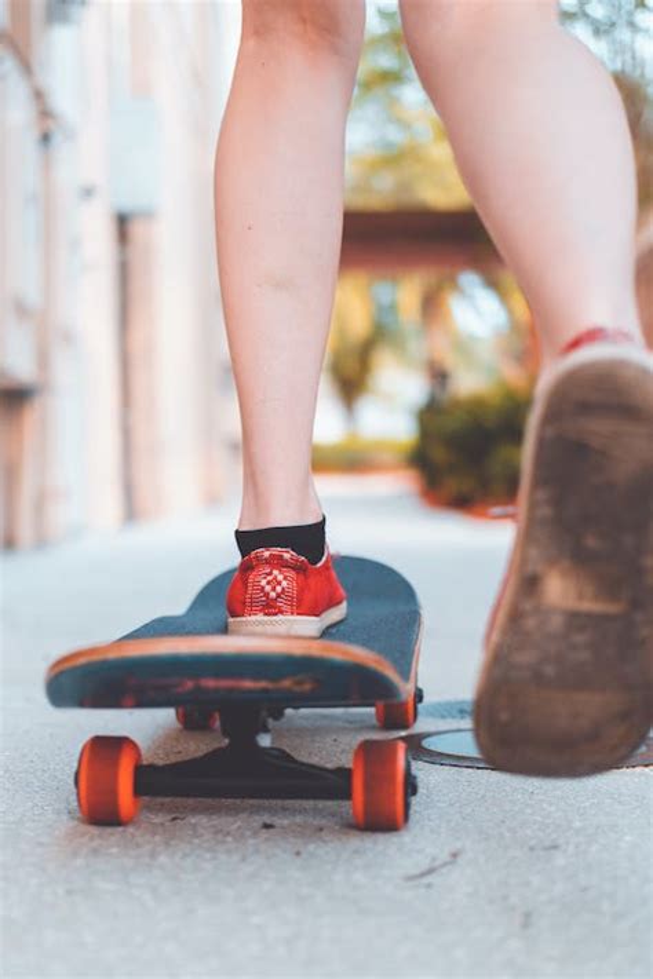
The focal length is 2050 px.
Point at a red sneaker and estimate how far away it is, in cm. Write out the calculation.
Pixel: (284, 595)
Edges: (227, 596), (345, 594)
Size in pixels = √((345 - 227)² + (596 - 594)²) = 118 px
Real size ≈ 8.1 cm
Depth = focal length · real size / size in pixels = 2050 · 8.1 / 118 = 140.7 cm
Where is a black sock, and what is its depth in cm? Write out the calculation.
Pixel: (288, 539)
Edges: (236, 540), (325, 539)
Size in pixels = √((325 - 236)² + (540 - 539)²) = 89 px
Real size ≈ 6.3 cm
Depth = focal length · real size / size in pixels = 2050 · 6.3 / 89 = 145.1 cm
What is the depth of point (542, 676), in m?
1.18
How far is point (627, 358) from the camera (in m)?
1.17
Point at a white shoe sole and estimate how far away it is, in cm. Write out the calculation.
Pixel: (287, 624)
Edges: (227, 629), (345, 616)
Size in pixels = √((345 - 227)² + (629 - 616)²) = 119 px
Real size ≈ 8.0 cm
Depth = focal length · real size / size in pixels = 2050 · 8.0 / 119 = 137.8 cm
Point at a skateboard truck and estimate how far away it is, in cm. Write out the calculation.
Pixel: (245, 774)
Edges: (77, 771), (416, 780)
Size in pixels = √((416 - 77)² + (780 - 771)²) = 339 px
Real size ≈ 22.2 cm
Depth = focal length · real size / size in pixels = 2050 · 22.2 / 339 = 134.2 cm
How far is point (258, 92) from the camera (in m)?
1.47
